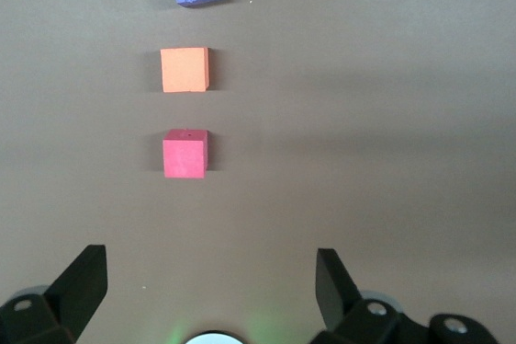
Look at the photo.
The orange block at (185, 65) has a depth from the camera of 48.8 cm.
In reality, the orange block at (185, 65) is 6.3 cm wide.
